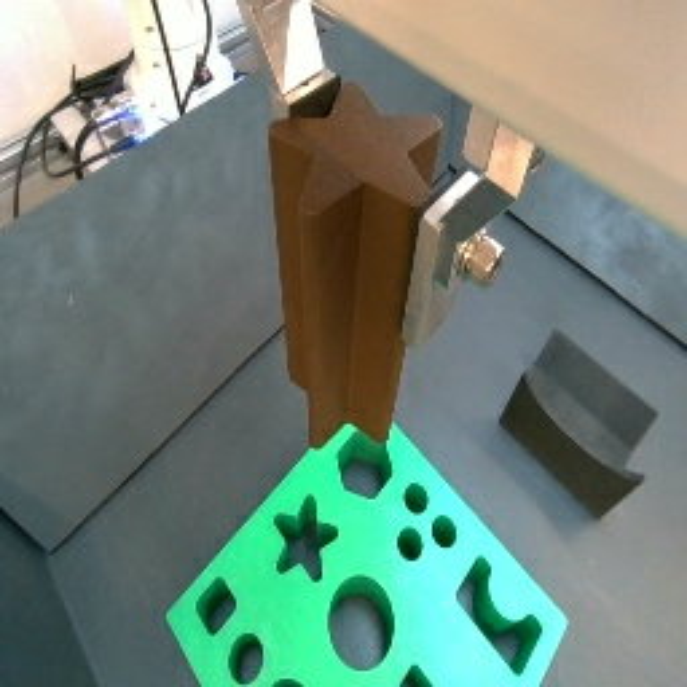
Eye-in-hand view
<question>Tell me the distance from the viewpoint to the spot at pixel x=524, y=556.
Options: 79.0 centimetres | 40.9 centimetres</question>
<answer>40.9 centimetres</answer>
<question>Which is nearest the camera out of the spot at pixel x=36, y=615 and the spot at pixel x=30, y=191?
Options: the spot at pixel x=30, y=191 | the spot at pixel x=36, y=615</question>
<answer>the spot at pixel x=36, y=615</answer>
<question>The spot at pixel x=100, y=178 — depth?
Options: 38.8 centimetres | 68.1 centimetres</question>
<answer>38.8 centimetres</answer>
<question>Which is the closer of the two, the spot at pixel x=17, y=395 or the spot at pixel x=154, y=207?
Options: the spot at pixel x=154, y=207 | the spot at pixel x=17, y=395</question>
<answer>the spot at pixel x=17, y=395</answer>
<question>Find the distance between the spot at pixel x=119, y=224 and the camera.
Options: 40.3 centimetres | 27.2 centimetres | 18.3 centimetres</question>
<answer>40.3 centimetres</answer>
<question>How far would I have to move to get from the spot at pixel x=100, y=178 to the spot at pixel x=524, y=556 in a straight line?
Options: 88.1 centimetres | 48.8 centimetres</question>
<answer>48.8 centimetres</answer>
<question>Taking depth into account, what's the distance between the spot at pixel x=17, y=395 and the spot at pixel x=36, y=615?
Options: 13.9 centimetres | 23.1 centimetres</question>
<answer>13.9 centimetres</answer>
